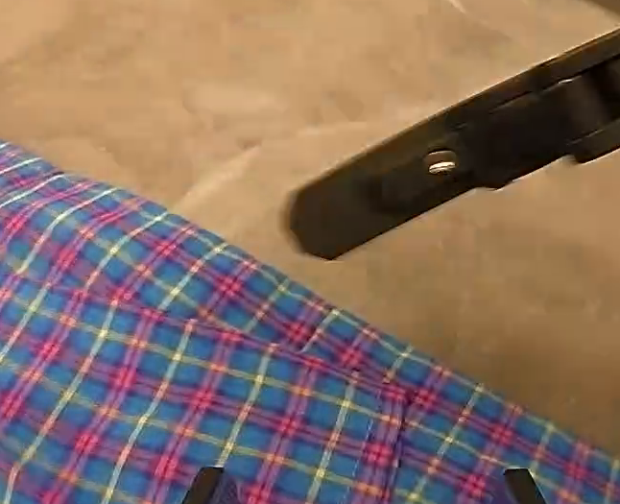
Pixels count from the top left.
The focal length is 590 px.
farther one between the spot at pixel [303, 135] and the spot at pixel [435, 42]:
the spot at pixel [435, 42]
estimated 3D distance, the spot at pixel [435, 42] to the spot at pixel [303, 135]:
0.158 m
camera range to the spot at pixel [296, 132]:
0.304 m
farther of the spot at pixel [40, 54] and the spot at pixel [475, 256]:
the spot at pixel [40, 54]
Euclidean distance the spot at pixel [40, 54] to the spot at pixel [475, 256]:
0.305 m
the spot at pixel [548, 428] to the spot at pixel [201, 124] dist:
0.222 m
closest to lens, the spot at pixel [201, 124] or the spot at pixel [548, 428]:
the spot at pixel [548, 428]
